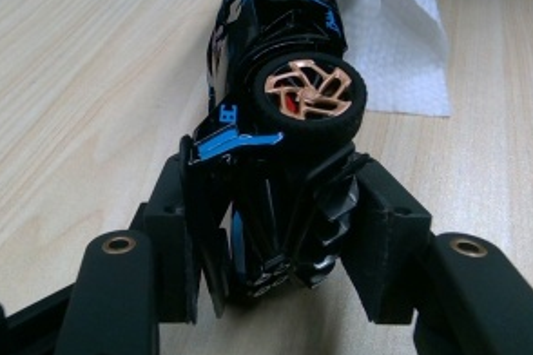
true width of the wheel at (309,91) - 0.8 inches
